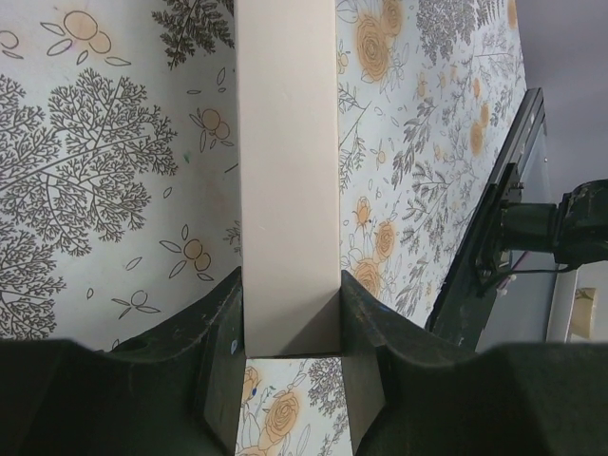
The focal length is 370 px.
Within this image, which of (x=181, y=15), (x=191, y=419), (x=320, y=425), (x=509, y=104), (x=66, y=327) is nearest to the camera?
(x=191, y=419)

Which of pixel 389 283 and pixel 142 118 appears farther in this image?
pixel 389 283

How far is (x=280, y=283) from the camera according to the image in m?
0.119

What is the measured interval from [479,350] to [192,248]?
1.440 ft

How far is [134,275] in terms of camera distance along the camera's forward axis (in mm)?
152

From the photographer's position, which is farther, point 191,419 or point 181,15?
point 181,15

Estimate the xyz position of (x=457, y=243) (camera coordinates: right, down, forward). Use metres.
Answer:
(0.173, 0.013, 0.399)

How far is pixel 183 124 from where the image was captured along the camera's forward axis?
0.164 metres

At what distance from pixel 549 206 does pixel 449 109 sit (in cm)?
19.5

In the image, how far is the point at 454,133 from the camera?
379 mm

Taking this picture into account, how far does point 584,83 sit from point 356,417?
70.7cm

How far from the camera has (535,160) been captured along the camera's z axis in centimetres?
62.8

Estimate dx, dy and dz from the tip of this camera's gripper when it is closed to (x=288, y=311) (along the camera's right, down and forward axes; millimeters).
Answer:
(-1, 8, -30)

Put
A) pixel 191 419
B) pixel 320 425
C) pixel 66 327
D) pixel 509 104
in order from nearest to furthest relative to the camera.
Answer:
pixel 191 419 → pixel 66 327 → pixel 320 425 → pixel 509 104

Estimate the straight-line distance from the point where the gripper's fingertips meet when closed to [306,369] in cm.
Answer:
10.8

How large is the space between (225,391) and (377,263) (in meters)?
0.209

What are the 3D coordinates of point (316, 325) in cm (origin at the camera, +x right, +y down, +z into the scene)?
(0.7, 3.0, 12.1)

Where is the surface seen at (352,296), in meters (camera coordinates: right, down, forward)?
(0.016, 0.019, 0.109)

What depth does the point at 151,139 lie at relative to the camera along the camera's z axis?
15.4 centimetres

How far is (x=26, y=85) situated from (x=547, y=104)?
2.447 ft

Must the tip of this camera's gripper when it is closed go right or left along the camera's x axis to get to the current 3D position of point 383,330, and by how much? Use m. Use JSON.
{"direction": "right", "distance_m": 0.021}

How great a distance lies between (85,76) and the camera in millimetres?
135

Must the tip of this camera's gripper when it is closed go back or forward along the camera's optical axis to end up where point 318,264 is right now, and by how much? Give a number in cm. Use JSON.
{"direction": "back", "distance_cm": 2.9}

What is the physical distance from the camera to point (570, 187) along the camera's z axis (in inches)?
28.01

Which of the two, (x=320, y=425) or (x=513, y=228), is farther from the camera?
(x=513, y=228)

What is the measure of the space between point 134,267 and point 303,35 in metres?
0.108

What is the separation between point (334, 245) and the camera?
120 mm
